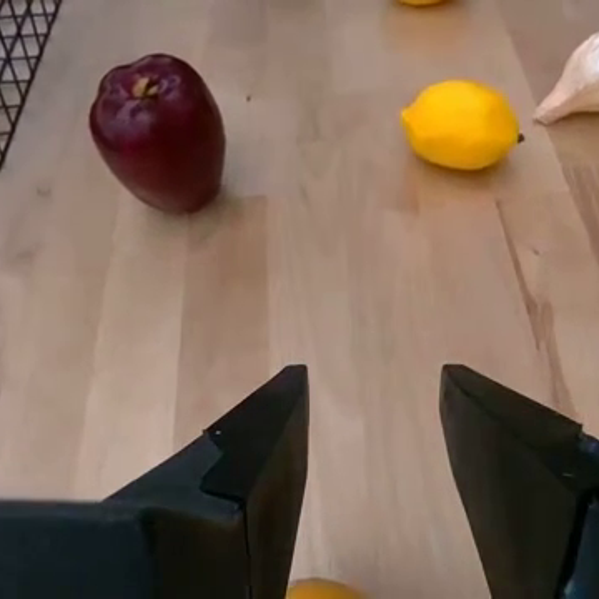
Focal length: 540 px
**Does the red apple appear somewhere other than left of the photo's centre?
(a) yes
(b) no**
(b) no

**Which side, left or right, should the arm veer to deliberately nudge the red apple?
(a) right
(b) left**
(b) left

